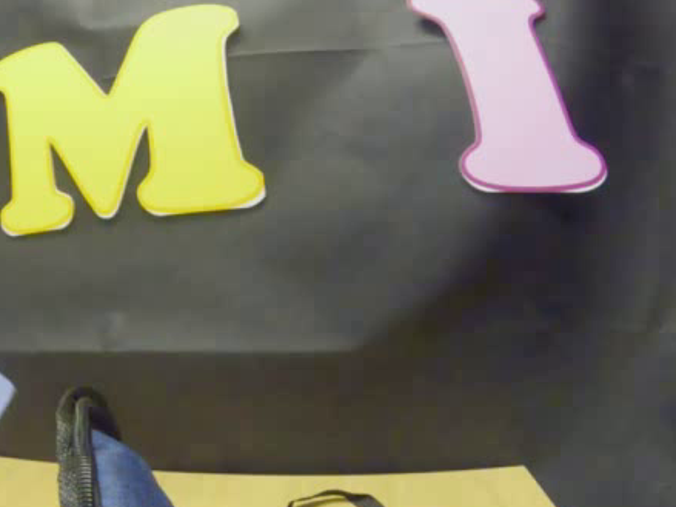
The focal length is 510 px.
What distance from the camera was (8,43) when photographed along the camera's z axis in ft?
1.895

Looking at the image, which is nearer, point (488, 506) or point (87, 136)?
point (488, 506)

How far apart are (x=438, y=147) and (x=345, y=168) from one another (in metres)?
0.108

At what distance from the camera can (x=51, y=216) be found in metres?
0.566

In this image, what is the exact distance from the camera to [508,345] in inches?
22.19

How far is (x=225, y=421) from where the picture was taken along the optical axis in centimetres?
55.9

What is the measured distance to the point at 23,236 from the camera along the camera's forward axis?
565mm

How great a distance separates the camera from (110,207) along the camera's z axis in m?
0.562

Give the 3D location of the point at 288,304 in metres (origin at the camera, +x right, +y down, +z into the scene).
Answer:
(-0.054, 0.062, 0.552)

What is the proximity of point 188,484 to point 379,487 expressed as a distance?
0.781 ft

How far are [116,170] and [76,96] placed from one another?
13.7 centimetres

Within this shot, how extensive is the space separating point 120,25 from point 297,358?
52.8cm

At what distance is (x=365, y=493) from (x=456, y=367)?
0.194 metres

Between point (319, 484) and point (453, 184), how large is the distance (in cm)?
42.1

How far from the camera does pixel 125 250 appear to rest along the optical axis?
0.559 meters

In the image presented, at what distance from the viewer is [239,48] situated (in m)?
0.565

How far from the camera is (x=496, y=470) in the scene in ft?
1.943

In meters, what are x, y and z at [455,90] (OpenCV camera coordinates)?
(0.146, -0.215, 0.548)

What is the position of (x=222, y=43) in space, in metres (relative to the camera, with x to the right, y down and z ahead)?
(-0.110, -0.296, 0.565)
